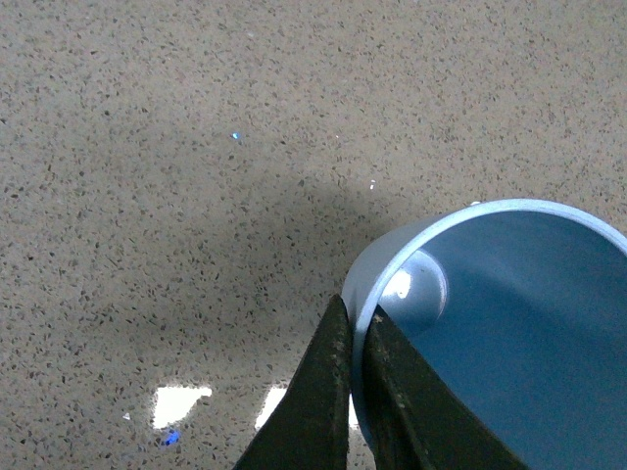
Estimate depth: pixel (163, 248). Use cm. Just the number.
19.7

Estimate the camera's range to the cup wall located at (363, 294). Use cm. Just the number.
8.8

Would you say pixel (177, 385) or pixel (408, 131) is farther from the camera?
pixel (408, 131)

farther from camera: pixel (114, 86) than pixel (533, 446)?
Yep.

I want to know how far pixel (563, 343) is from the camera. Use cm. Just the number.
12.0

